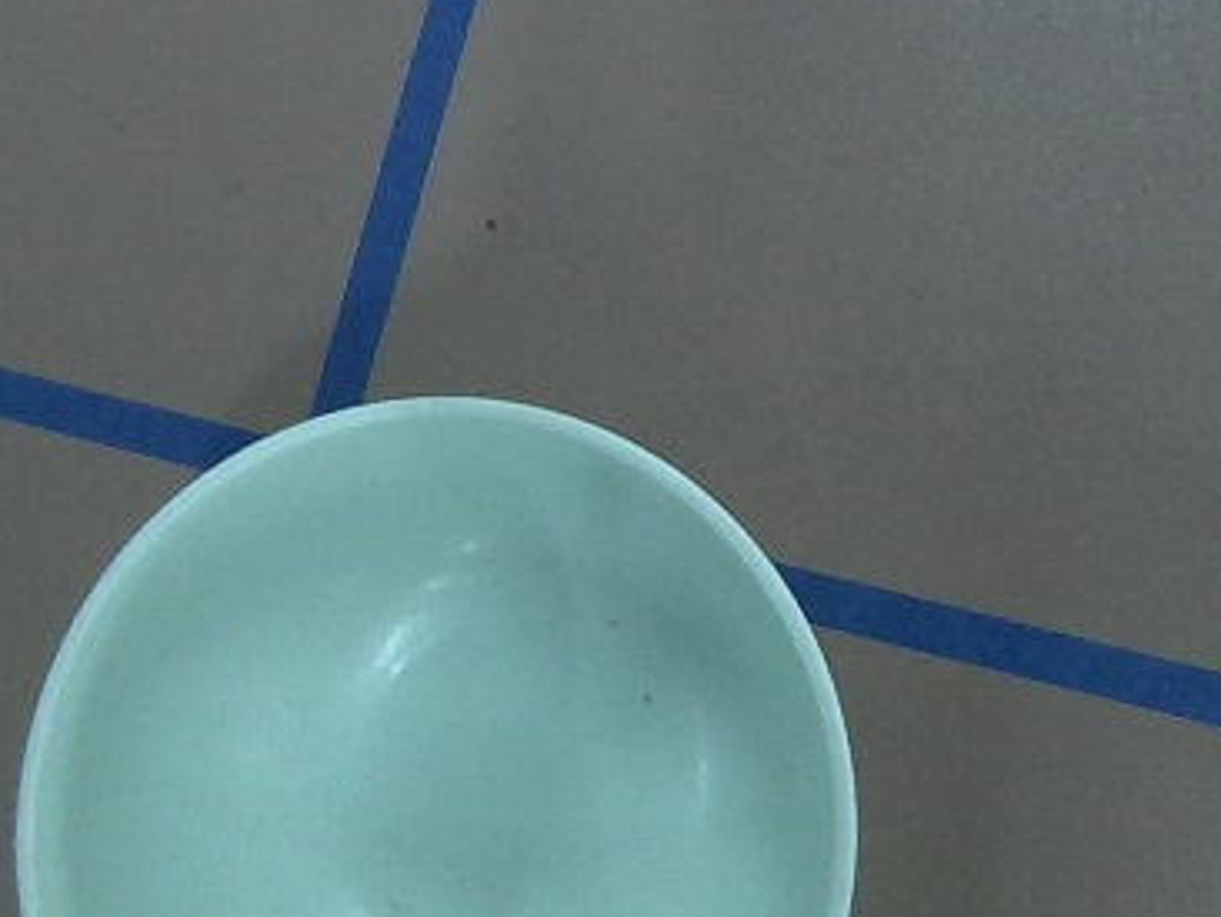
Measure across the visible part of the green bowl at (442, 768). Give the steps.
Physical size ≈ 13.1 cm
Opposite edges: (28, 750), (845, 750)
Apparent size = 845 - 28 = 817 px
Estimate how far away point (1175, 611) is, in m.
0.293
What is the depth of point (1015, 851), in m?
0.290
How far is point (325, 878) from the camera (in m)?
0.286
